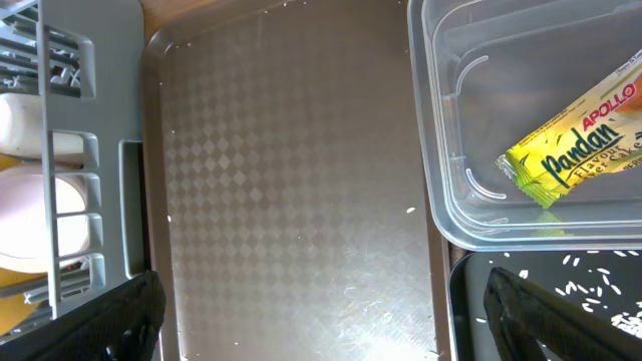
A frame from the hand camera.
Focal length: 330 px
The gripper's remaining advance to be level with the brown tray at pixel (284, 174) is 8 in.
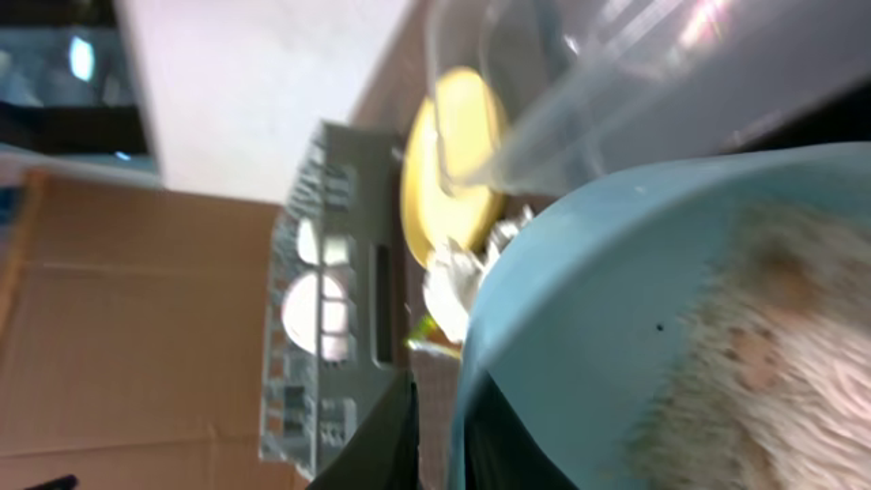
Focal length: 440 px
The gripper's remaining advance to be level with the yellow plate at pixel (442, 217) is 13 in.
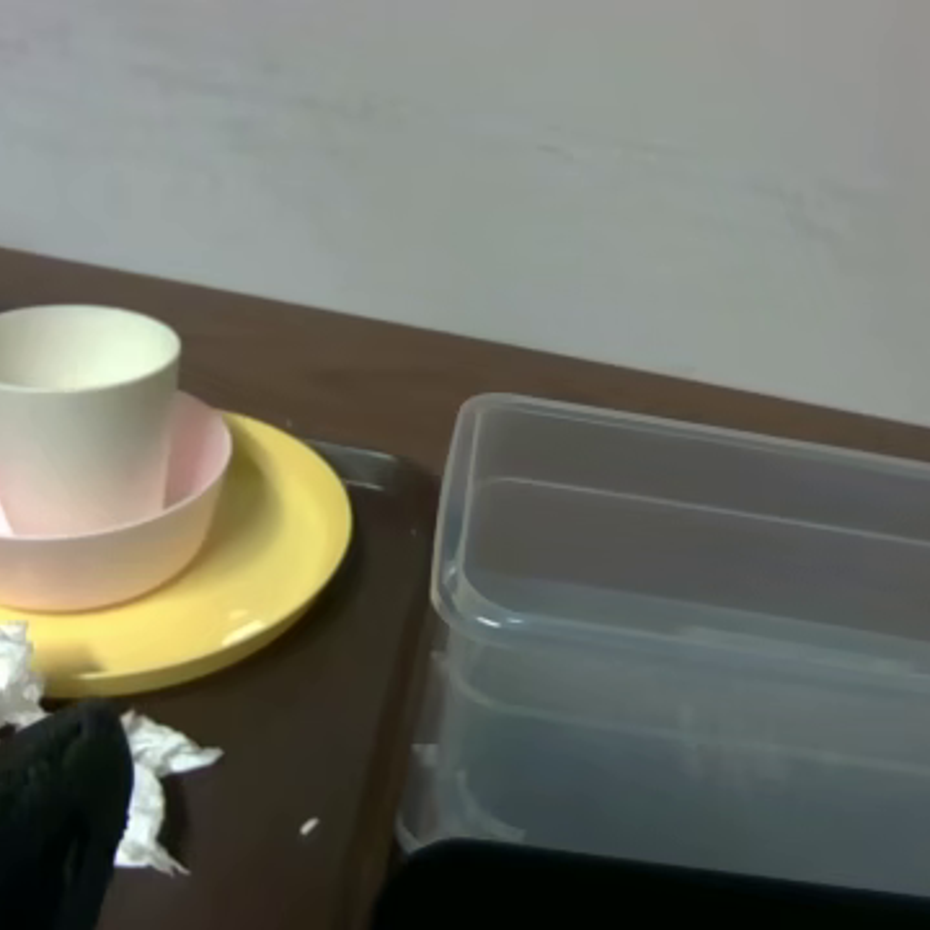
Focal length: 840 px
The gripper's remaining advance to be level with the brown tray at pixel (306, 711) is 6 in.
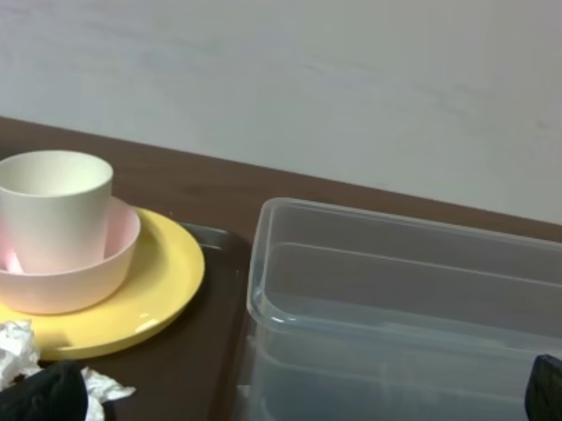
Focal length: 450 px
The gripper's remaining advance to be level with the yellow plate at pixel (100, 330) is 7 in.
